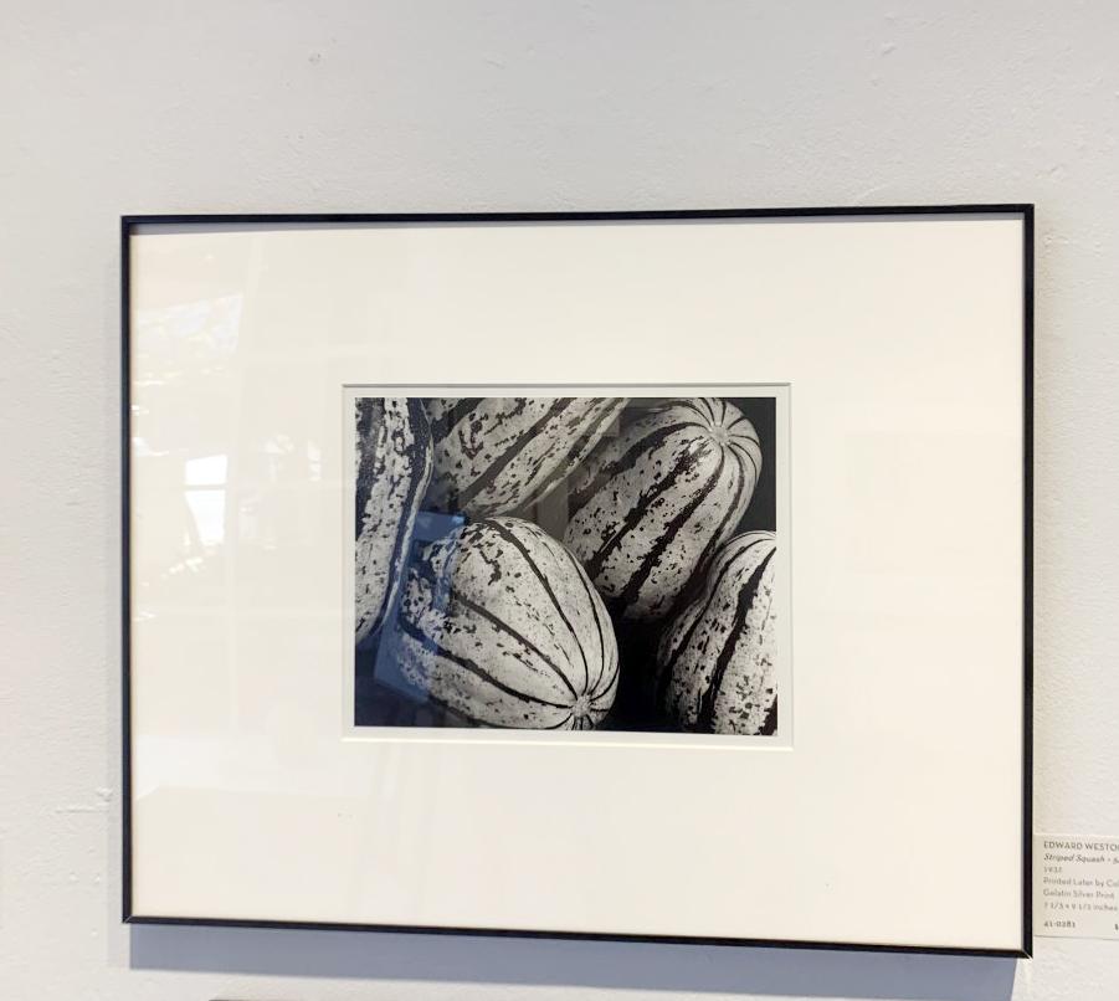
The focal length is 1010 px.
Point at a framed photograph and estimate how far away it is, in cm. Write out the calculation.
Pixel: (581, 571)
Edges: (128, 553), (1028, 590)
Span in pixels = √((1028 - 128)² + (590 - 553)²) = 901 px
Actual span ≈ 51.5 cm
Depth = focal length × actual span / span in pixels = 1010 × 51.5 / 901 = 57.7 cm
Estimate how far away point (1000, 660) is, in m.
0.567
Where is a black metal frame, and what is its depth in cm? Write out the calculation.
Pixel: (549, 216)
Edges: (121, 403), (1027, 688)
Span in pixels = √((1027 - 121)² + (688 - 403)²) = 950 px
Actual span ≈ 53.1 cm
Depth = focal length × actual span / span in pixels = 1010 × 53.1 / 950 = 56.5 cm
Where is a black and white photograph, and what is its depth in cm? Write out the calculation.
Pixel: (566, 563)
Edges: (354, 555), (779, 570)
Span in pixels = √((779 - 354)² + (570 - 555)²) = 425 px
Actual span ≈ 24.2 cm
Depth = focal length × actual span / span in pixels = 1010 × 24.2 / 425 = 57.5 cm
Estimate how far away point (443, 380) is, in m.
0.582
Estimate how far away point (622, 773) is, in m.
0.577
